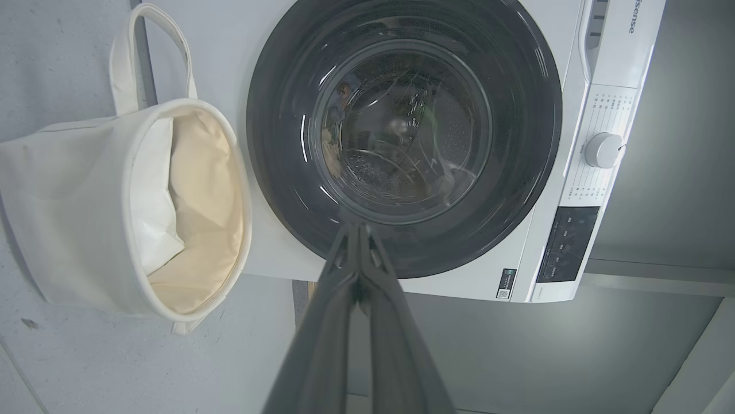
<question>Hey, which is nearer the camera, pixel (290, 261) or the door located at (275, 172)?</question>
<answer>It looks like the door located at (275, 172) is nearer.</answer>
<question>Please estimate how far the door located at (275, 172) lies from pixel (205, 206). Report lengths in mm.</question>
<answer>approx 158 millimeters</answer>
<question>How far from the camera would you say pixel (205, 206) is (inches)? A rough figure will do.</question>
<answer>About 21 inches.</answer>
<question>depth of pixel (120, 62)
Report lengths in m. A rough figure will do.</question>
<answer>Roughly 0.30 meters.</answer>
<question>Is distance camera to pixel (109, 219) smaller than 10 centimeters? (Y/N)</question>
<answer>N</answer>
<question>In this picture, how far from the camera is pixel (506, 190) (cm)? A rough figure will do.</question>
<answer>Estimated at 47 centimeters.</answer>
